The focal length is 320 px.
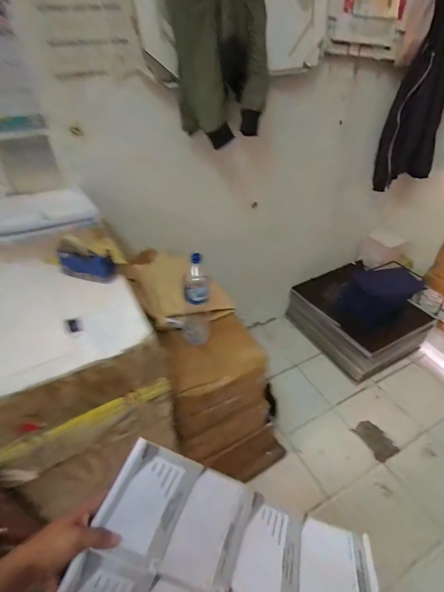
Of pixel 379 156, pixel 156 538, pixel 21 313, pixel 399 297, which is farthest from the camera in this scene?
pixel 399 297

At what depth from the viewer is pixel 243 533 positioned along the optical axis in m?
0.518

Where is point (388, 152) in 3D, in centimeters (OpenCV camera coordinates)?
(82.8, -71.4, 157.4)

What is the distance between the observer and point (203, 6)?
33.46 inches

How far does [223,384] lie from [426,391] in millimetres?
1239

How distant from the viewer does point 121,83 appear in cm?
101.4

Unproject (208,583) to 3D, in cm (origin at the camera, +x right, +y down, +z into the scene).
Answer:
(-2.1, 43.6, 47.9)

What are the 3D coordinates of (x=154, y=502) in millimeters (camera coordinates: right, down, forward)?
(-103, 313, 479)

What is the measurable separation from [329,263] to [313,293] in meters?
0.244

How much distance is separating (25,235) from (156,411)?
0.640 metres

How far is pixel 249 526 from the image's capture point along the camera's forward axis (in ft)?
1.720

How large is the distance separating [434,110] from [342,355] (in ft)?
4.166

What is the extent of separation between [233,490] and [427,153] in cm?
175.1

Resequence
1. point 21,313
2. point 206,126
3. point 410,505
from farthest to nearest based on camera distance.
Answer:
point 410,505
point 206,126
point 21,313

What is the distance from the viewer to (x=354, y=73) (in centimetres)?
135.1

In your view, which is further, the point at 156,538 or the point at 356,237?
the point at 356,237

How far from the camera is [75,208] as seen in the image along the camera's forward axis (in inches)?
50.28

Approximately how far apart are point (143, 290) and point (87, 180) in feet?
1.592

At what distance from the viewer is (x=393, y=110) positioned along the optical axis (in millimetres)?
1468

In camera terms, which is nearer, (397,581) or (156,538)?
(156,538)

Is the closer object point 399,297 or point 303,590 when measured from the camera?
point 303,590

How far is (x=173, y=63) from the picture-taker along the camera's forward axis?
1.007 meters

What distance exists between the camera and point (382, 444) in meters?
1.455
